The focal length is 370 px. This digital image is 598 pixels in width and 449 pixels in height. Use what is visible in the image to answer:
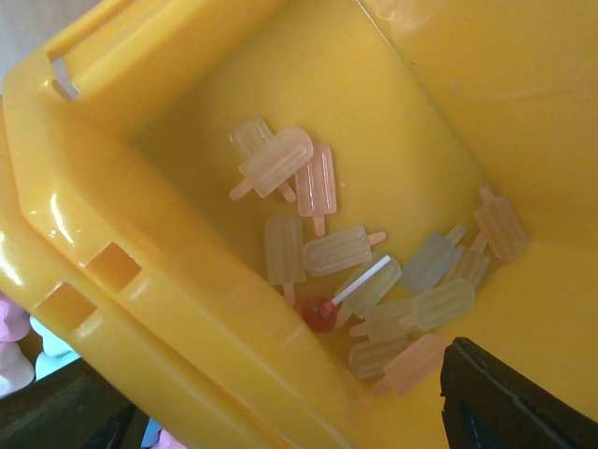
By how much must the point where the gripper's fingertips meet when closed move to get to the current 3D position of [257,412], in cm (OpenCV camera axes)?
(-0.9, 0.3, -2.5)

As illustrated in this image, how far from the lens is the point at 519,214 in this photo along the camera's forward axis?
0.155 meters

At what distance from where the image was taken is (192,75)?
121 millimetres

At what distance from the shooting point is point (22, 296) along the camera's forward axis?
0.061 metres

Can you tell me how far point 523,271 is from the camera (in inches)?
5.99

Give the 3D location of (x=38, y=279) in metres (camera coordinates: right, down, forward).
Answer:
(-0.044, 0.009, 0.061)

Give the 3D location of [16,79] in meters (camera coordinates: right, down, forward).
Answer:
(-0.066, -0.033, 0.084)

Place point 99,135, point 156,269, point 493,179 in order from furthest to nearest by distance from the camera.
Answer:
point 493,179 > point 99,135 > point 156,269

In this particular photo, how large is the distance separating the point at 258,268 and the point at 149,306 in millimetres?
77

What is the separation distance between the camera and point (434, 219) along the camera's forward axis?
153mm

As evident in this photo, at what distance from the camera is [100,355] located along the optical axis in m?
0.064

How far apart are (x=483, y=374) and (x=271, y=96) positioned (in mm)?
109

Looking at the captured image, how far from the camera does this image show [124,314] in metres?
0.065

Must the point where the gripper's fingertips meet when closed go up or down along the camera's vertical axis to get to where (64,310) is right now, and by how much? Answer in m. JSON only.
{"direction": "up", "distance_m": 0.019}

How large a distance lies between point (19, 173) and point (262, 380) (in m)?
0.059

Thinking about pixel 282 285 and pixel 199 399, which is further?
pixel 282 285

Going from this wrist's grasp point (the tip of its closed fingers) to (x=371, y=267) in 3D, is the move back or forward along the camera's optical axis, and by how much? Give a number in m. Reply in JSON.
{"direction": "forward", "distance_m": 0.055}

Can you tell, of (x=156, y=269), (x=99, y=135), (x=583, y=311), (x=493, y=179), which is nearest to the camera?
(x=156, y=269)

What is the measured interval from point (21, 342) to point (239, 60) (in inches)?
4.90

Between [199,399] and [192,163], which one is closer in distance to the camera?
[199,399]

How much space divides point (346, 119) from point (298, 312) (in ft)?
0.255

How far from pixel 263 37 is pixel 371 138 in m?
0.055

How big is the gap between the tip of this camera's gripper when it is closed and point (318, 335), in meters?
0.055

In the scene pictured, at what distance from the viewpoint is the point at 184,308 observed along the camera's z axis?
0.219 feet

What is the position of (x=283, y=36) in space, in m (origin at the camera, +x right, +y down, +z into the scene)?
(-0.006, -0.068, 0.133)

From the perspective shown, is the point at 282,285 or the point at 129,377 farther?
the point at 282,285

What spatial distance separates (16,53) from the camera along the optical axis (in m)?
0.121
